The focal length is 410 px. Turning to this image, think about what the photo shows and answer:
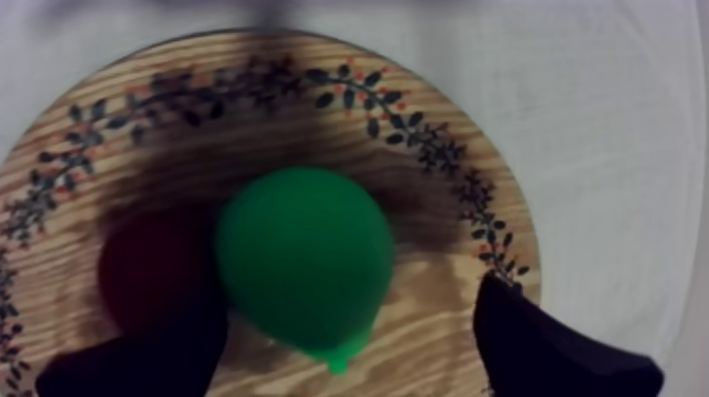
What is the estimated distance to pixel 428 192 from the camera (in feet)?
0.585

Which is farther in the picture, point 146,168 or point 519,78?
point 519,78

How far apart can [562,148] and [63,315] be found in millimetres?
266

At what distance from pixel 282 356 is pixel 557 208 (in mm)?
166

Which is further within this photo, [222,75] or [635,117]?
[635,117]

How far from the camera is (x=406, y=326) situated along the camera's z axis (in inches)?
7.85

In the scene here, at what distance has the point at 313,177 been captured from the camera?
0.132 metres

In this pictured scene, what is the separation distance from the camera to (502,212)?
0.622 feet

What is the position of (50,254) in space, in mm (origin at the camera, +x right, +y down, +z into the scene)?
(-137, 24, 138)

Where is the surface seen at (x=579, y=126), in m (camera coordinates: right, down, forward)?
(0.118, -0.041, 0.203)

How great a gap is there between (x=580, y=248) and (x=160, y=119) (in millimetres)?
236

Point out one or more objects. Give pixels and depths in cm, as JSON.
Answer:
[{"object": "green pear", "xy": [304, 253], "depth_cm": 12.5}, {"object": "wooden board", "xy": [422, 137], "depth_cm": 17.0}]

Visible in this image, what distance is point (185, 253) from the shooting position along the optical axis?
126mm

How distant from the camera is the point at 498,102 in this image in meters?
0.184

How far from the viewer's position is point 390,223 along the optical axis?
180 millimetres

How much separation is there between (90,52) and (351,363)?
0.613 feet

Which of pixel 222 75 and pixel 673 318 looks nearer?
pixel 222 75

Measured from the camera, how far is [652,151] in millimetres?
229
